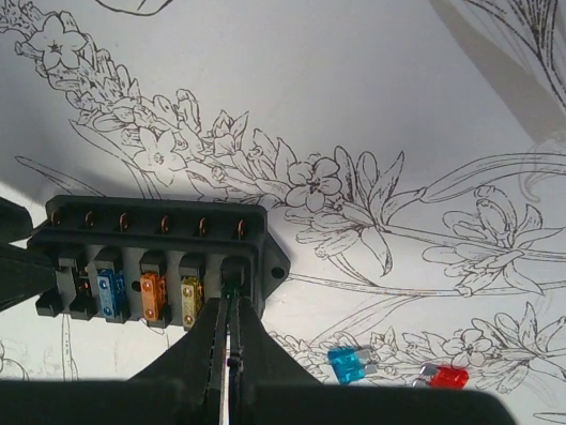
Prompt: tool tip to the small blue fuse at pixel (350, 363), distance please
Options: 178 mm | 37 mm | 81 mm
Response: 81 mm

